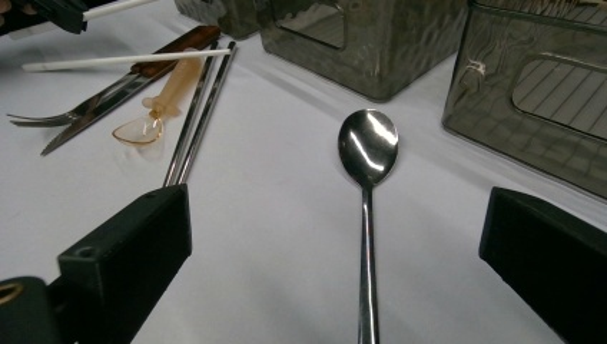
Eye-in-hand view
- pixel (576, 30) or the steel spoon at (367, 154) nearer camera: Pixel (576, 30)
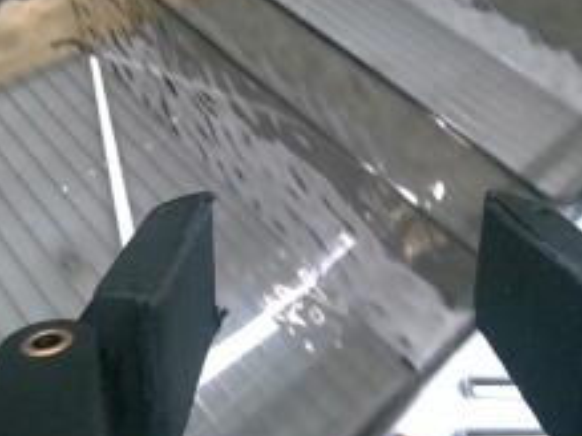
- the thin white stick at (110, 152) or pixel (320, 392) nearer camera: Pixel (320, 392)
